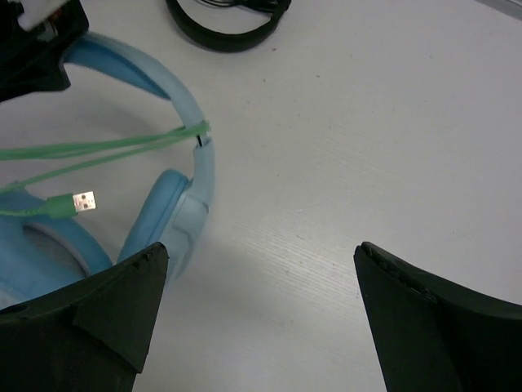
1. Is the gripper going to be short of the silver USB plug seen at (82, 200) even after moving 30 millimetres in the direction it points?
yes
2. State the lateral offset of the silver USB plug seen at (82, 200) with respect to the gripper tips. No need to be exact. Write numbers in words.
one hundred twenty-five millimetres to the left
